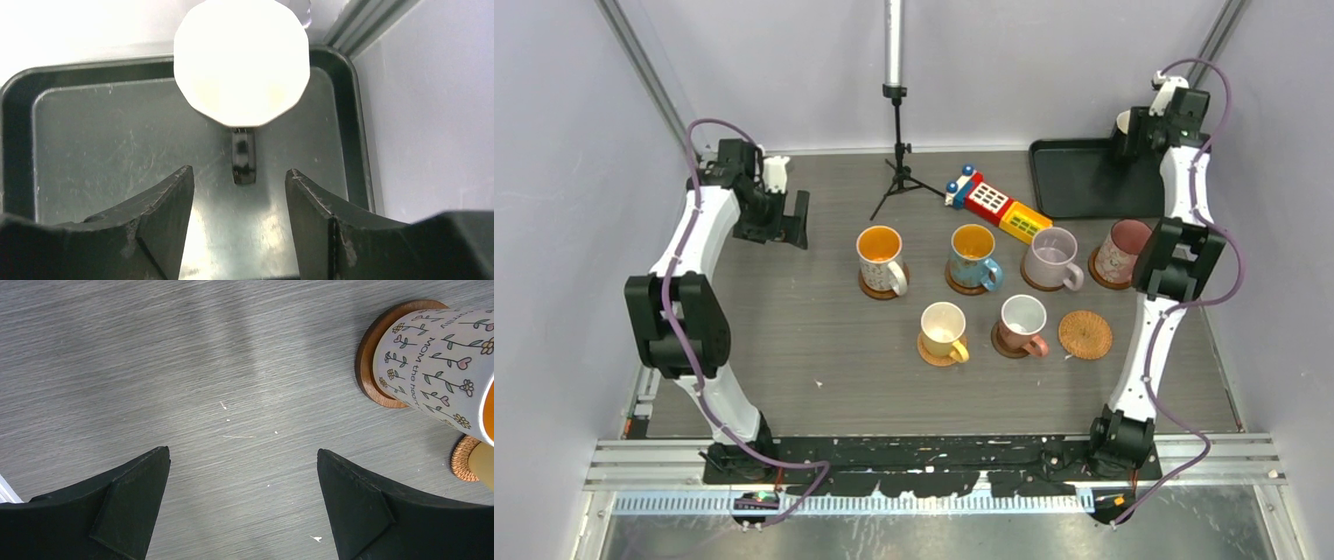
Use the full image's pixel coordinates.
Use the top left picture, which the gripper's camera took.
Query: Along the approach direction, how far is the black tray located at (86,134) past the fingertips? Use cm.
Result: 8.9 cm.
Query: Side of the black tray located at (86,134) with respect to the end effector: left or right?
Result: Left.
